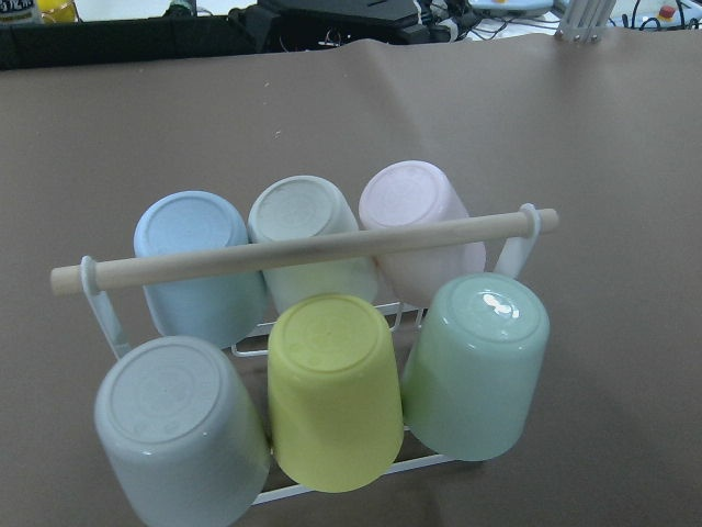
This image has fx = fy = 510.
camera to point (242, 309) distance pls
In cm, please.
30.1 centimetres

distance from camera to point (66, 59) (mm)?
648 millimetres

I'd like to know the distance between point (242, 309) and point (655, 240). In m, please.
0.437 metres

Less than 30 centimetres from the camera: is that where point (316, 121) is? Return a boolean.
false

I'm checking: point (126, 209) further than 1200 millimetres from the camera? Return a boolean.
false

